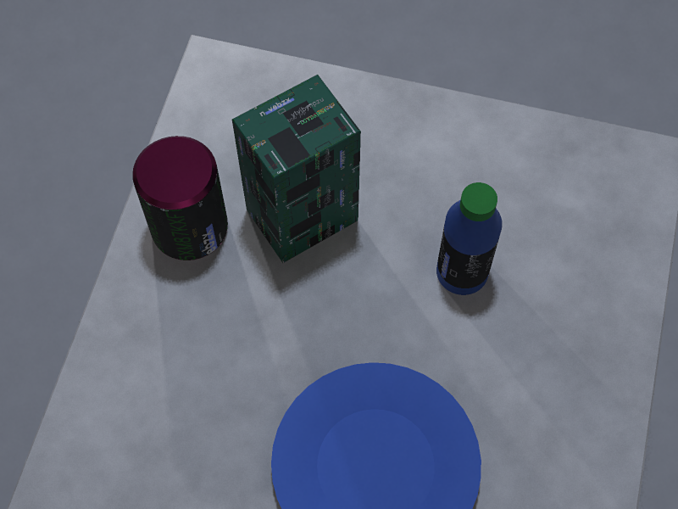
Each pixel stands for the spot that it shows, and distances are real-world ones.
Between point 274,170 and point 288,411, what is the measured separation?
0.703 feet

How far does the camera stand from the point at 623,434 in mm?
967

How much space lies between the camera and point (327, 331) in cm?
101.0

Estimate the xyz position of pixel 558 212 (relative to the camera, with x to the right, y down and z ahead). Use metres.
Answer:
(0.212, -0.041, 1.064)

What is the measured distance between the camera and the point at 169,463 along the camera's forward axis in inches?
37.65

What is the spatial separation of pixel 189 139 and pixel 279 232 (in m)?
0.11

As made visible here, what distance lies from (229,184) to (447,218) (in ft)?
0.80

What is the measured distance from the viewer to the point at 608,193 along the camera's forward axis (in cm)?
107.3

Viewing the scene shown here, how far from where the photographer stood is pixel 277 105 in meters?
0.93

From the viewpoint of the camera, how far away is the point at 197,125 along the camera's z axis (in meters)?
1.11

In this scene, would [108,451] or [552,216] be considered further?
[552,216]

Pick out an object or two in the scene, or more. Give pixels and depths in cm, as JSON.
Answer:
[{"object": "bottle", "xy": [469, 240], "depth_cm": 93.2}, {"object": "can", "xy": [181, 197], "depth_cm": 94.6}]

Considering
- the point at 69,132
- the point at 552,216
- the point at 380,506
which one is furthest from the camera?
the point at 69,132

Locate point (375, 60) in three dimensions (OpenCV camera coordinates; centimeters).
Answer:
(6.4, -34.7, 196.6)

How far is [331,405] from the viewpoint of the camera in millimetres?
969

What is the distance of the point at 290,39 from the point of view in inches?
78.23

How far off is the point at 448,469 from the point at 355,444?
0.08 metres

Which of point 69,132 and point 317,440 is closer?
point 317,440
